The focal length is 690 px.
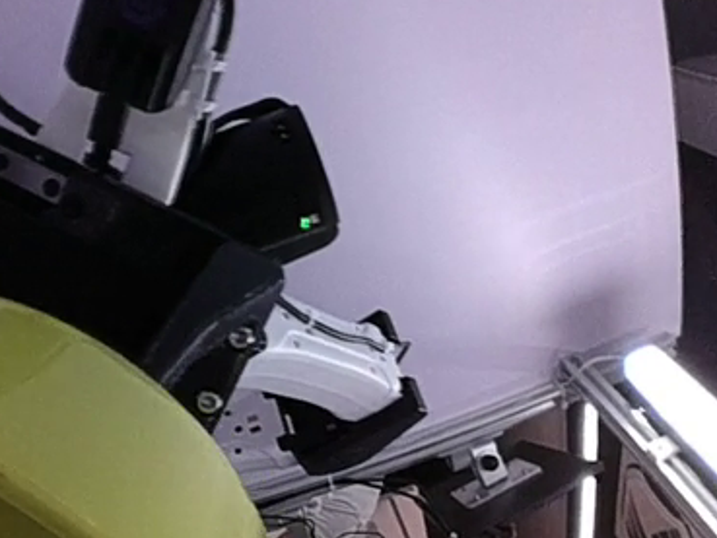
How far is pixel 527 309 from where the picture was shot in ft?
2.880

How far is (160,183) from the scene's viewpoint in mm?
205

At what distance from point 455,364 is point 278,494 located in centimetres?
28.8

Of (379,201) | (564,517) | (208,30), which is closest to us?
(208,30)

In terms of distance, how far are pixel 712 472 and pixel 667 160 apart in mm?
406

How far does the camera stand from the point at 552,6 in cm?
72.2

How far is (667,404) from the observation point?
761 mm

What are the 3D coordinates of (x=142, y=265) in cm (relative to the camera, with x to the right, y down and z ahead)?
(-6.1, -0.1, 18.8)

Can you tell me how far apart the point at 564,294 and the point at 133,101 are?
0.784 meters

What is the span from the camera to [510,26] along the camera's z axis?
2.358 ft

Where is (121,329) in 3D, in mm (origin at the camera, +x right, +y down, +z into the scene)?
(-67, 18, 187)

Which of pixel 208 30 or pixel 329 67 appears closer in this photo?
pixel 208 30

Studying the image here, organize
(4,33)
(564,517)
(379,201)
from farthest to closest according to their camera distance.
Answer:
(564,517) > (379,201) > (4,33)

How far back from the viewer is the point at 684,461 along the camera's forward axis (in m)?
0.706

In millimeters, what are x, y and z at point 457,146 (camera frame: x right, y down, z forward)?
(113, -136, 760)

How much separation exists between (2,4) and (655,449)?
33.46 inches

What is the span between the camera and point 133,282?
0.617ft

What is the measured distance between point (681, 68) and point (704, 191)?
534mm

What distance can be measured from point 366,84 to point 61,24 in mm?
318

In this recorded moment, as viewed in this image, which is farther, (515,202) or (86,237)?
(515,202)

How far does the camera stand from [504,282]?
85.0cm

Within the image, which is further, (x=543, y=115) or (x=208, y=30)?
(x=543, y=115)

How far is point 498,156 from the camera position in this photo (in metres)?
0.778
